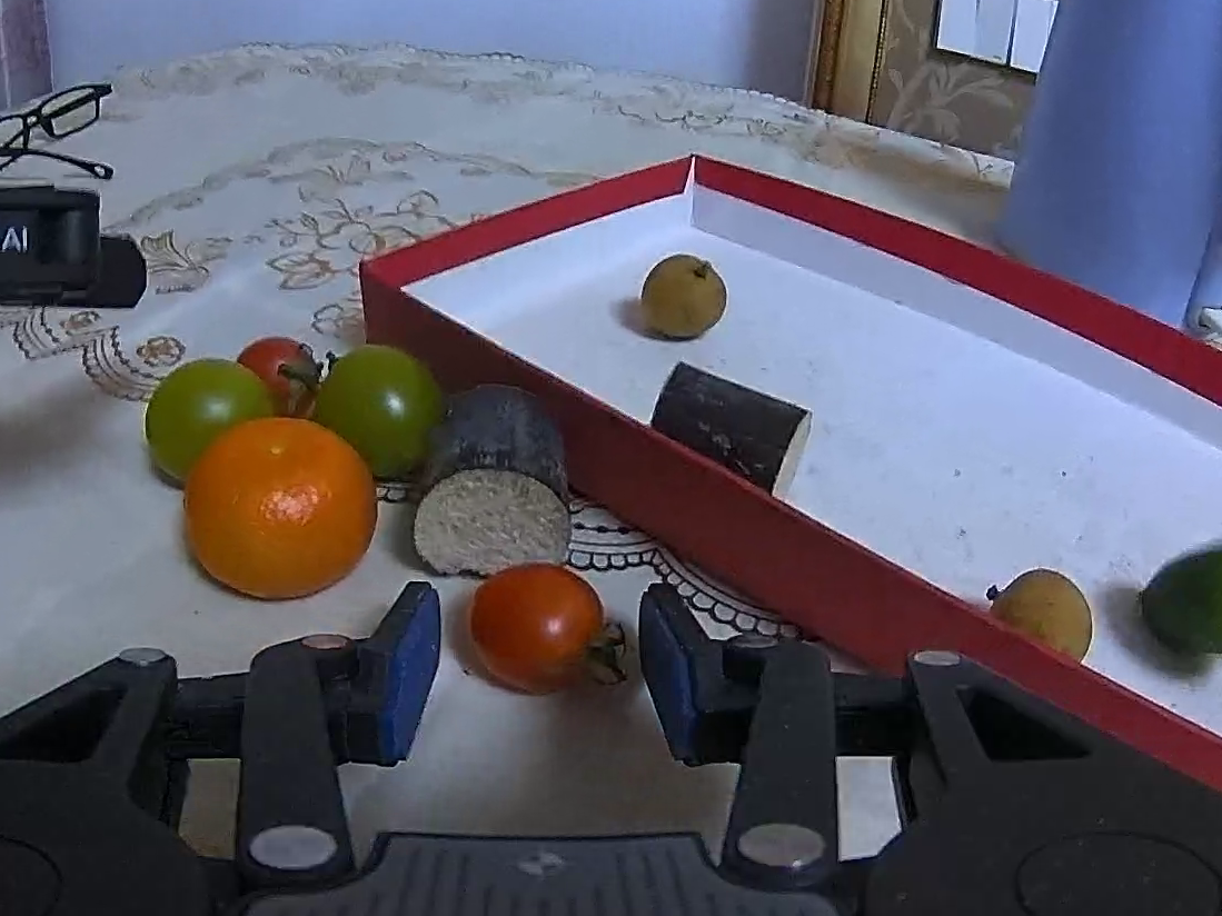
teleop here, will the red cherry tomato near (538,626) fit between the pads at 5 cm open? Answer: Yes
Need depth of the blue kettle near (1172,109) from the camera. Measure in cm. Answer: That's 28.3 cm.
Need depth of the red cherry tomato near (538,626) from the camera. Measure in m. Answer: It's roughly 0.155 m from the lens.
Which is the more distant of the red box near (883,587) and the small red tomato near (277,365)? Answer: That would be the small red tomato.
